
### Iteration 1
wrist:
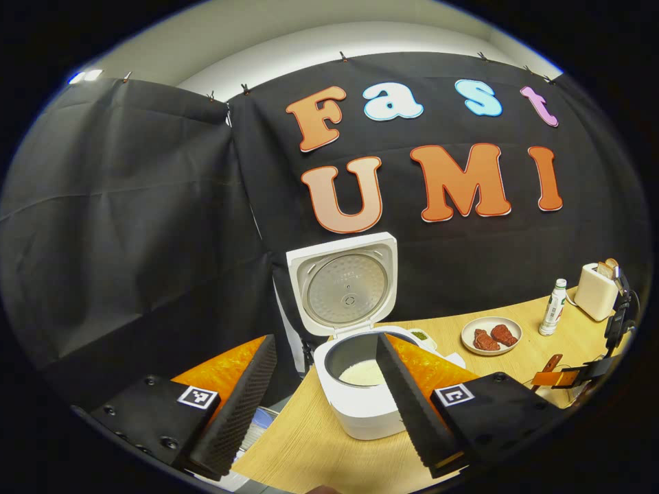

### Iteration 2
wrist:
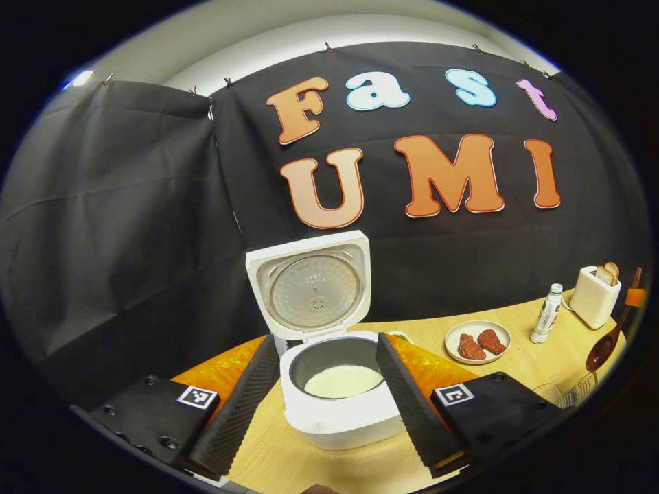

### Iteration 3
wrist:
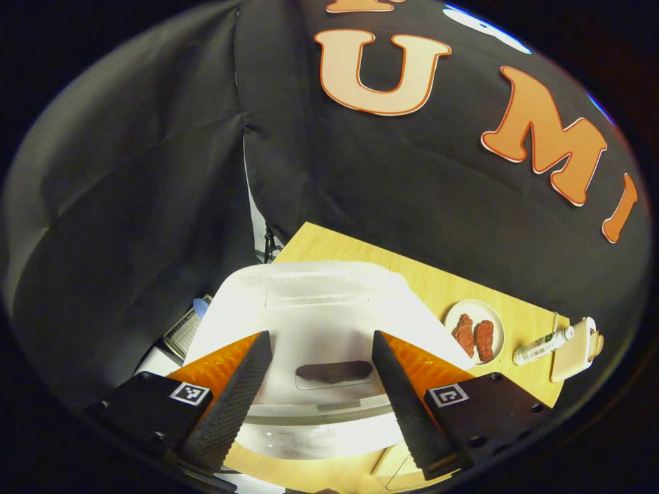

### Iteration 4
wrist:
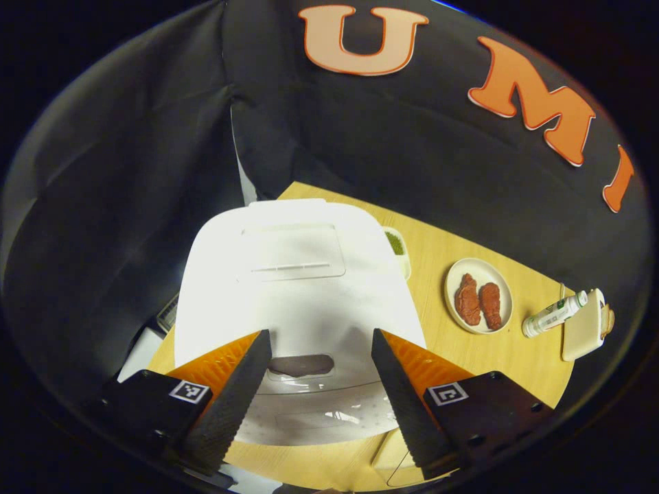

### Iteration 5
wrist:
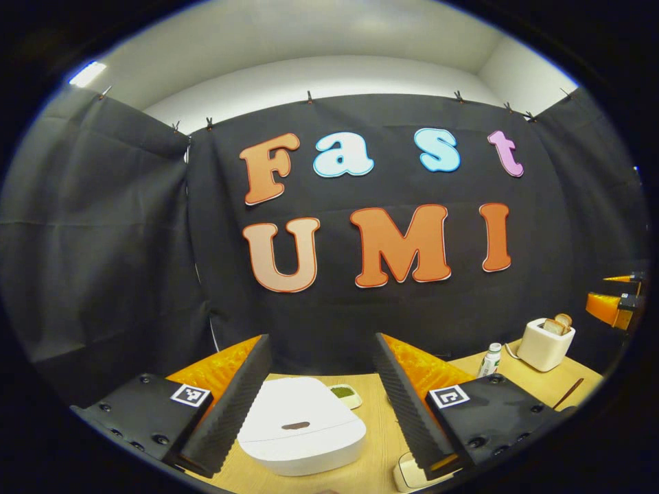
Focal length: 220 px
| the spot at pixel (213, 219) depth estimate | 36.2 in |
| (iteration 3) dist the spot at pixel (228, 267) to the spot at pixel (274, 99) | 33.5 in |
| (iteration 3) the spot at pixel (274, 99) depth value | 20.7 in |
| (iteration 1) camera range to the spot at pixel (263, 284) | 38.0 in |
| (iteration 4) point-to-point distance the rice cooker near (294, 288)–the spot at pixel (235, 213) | 6.1 in |
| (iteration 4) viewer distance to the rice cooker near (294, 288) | 8.9 in |
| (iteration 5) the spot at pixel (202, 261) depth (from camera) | 36.2 in |
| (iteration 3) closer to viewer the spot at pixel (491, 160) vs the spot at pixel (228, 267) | the spot at pixel (491, 160) |
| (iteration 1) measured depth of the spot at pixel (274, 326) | 38.5 in |
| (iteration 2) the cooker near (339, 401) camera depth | 10.8 in |
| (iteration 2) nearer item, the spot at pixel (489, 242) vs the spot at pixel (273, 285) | the spot at pixel (273, 285) |
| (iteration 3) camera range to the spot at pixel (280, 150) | 26.8 in |
